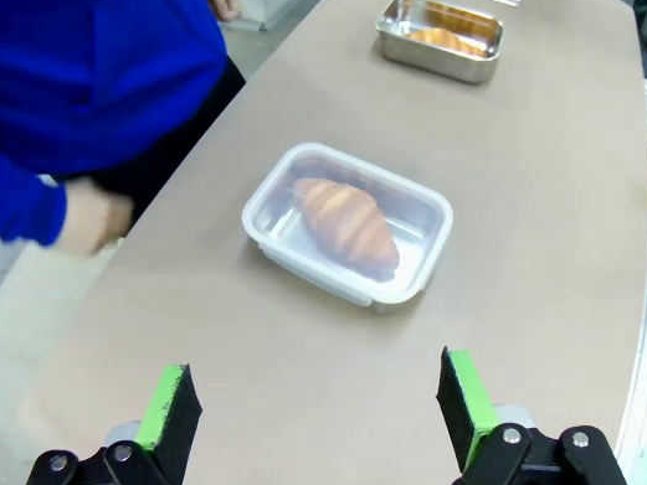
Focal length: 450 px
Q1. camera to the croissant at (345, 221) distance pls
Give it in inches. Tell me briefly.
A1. Somewhere near 18.1 inches.

